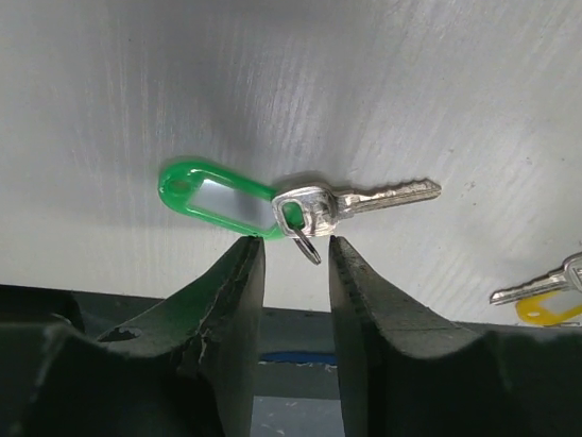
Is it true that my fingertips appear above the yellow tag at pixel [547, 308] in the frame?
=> Yes.
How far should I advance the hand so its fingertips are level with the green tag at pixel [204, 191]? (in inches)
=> Estimated 0.3 inches.
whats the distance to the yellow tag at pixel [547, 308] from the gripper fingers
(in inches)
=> roughly 4.9 inches
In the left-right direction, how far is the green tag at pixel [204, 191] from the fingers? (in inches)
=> 1.1 inches left or so.
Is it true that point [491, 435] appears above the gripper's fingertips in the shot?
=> No.
